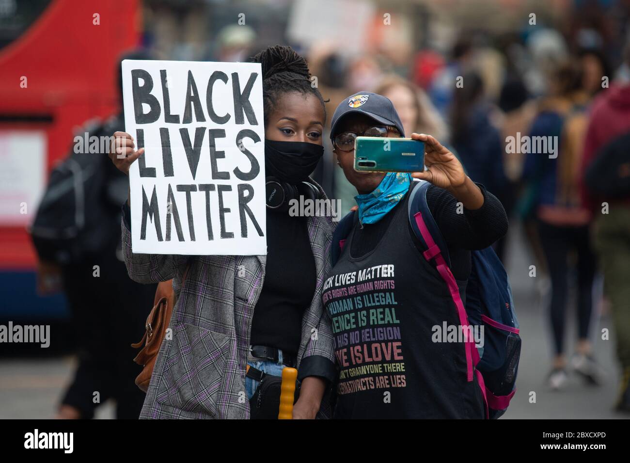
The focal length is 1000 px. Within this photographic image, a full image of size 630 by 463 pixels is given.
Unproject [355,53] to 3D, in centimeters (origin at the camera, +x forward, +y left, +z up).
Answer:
(1064, -44, 190)

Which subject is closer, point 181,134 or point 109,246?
point 181,134

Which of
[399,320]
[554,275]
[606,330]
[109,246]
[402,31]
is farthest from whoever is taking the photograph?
[402,31]

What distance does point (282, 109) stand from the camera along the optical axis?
3275 millimetres

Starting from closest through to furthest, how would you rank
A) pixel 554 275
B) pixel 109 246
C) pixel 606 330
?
pixel 109 246, pixel 554 275, pixel 606 330

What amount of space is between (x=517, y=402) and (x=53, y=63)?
14.4 feet

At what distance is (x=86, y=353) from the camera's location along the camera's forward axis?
17.7ft

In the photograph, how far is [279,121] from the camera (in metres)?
3.27

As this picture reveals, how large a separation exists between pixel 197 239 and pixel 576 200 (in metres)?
5.21

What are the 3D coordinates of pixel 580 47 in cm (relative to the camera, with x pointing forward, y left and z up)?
(834, -222, 154)

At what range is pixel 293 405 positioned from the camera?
10.3ft

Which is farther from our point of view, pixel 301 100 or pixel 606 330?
pixel 606 330

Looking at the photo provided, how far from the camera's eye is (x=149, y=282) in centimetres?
330

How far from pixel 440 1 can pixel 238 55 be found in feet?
71.4

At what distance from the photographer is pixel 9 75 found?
25.6 ft

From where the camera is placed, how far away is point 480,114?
8.67 meters

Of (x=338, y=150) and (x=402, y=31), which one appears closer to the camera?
(x=338, y=150)

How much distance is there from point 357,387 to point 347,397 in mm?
72

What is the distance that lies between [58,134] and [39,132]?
5.9 inches

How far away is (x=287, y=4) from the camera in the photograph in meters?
25.2

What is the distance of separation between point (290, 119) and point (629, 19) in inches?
689

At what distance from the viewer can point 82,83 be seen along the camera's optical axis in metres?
7.85

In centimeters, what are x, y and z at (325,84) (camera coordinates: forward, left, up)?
(817, -9, 120)
